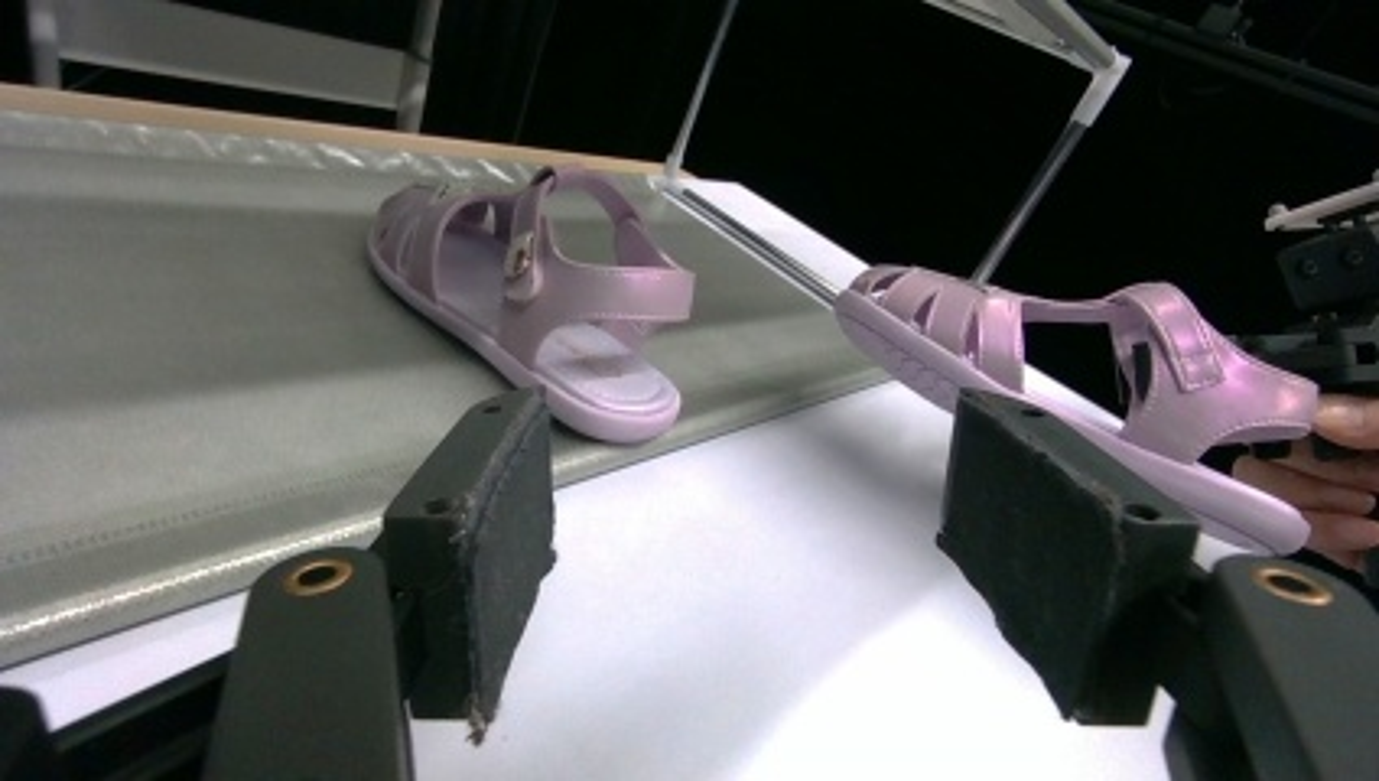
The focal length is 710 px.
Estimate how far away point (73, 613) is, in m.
0.141
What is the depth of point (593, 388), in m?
0.247
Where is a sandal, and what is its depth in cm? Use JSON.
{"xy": [557, 317], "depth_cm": 23.7}
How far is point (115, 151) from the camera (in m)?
0.302
